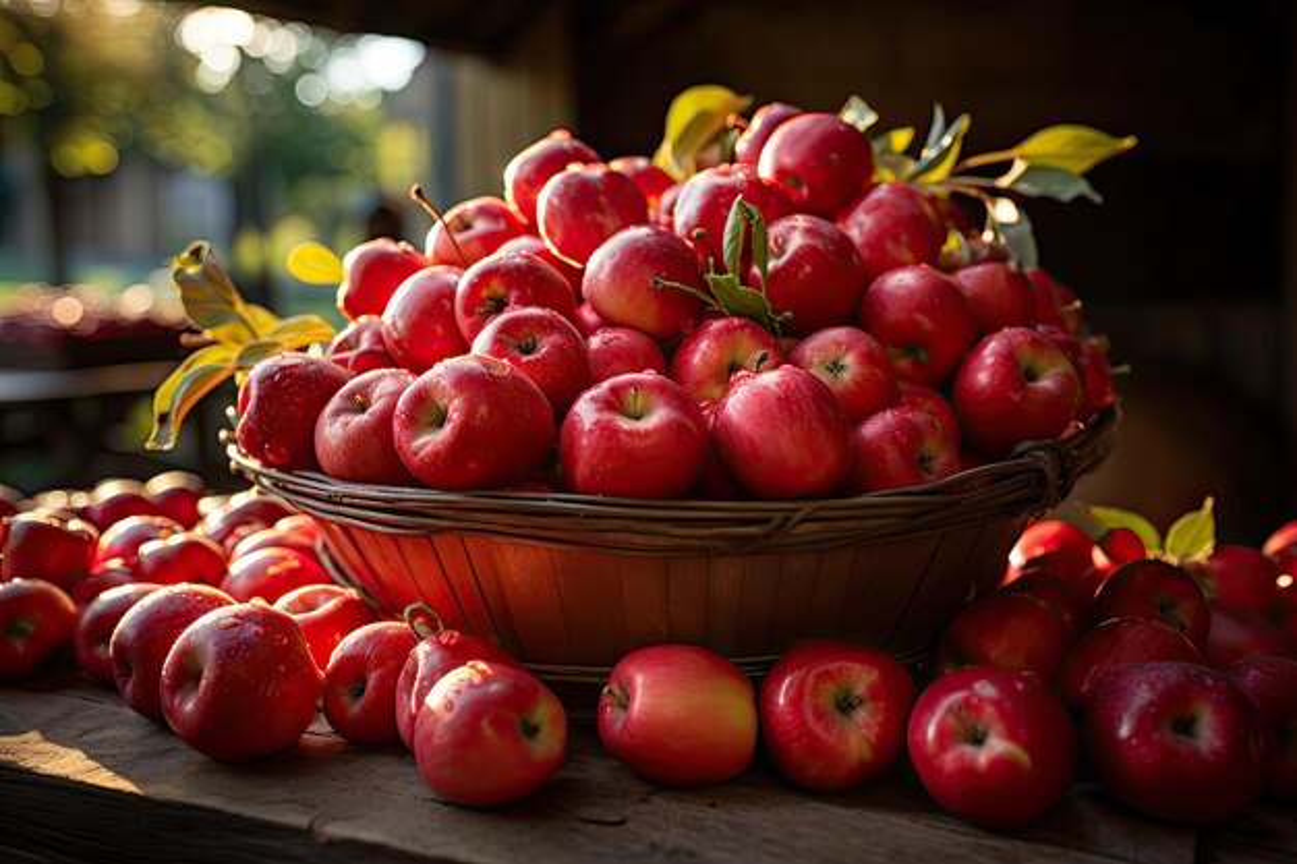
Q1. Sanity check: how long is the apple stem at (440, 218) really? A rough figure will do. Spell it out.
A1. Forty-nine millimetres

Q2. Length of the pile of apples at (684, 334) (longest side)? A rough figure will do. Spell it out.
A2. Three hundred ninety-one millimetres

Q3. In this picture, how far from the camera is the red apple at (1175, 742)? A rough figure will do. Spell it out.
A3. Seven hundred forty-six millimetres

